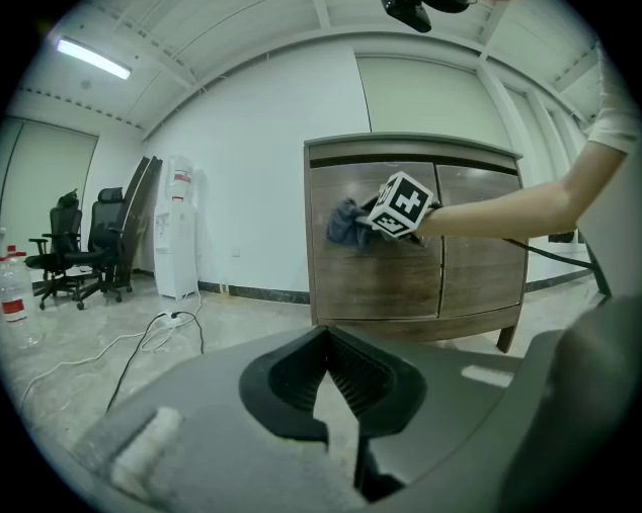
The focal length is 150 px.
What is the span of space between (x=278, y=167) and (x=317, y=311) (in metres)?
1.02

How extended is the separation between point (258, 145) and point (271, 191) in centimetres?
45.1

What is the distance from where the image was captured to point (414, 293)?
1.247ft

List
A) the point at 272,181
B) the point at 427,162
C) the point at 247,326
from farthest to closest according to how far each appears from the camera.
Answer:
1. the point at 272,181
2. the point at 247,326
3. the point at 427,162

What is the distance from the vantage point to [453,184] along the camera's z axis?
323mm

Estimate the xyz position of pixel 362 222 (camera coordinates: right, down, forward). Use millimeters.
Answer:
(98, -82, 352)

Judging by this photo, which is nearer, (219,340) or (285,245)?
(219,340)

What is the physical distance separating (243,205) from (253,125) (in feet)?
2.41

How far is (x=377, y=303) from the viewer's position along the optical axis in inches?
15.93

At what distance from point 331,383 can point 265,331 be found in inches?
17.26

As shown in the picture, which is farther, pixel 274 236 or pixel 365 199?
pixel 274 236

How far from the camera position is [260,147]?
100.8cm

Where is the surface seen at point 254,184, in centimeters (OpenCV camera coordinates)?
(-50.6, -54.7, 104.6)

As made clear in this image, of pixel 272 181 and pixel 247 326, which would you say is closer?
pixel 247 326

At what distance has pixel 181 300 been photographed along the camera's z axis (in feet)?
3.25

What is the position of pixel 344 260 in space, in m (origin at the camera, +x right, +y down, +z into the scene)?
(0.065, 0.011, 0.412)

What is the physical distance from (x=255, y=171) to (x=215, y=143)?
702 mm

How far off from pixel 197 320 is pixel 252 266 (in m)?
0.53

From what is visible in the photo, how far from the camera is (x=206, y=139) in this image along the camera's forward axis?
112.8 cm

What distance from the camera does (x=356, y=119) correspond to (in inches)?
33.35

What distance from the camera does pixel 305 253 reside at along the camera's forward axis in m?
1.01

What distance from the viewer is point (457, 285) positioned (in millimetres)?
347

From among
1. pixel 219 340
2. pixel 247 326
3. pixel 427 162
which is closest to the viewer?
pixel 427 162
